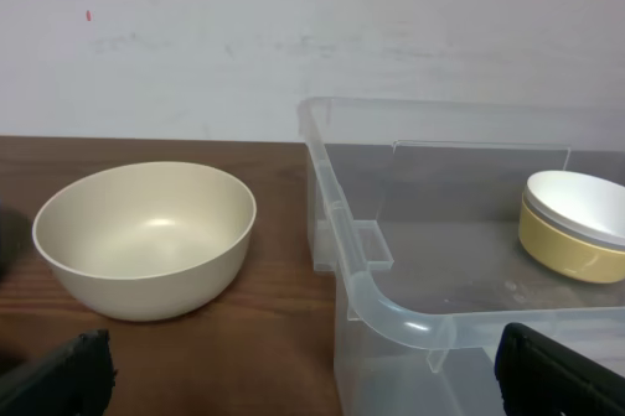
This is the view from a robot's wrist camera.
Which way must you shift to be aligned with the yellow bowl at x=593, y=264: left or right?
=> Right
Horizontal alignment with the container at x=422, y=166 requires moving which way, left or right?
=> Right
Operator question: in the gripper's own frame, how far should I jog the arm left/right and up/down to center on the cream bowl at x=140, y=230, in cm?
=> 14.4 centimetres to the left, then 11.3 centimetres down
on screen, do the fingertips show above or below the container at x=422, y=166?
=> Below
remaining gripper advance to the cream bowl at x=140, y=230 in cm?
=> 25.3 centimetres
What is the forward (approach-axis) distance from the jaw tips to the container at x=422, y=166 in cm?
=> 29.7 centimetres
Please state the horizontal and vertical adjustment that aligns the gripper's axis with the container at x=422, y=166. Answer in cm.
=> 12.2 centimetres to the right, then 6.6 centimetres down
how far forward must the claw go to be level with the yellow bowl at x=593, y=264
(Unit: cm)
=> 20.6 centimetres
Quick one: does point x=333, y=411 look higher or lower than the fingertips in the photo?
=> Lower
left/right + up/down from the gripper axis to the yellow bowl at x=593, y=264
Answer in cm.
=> 24.7 centimetres to the right, then 11.8 centimetres down
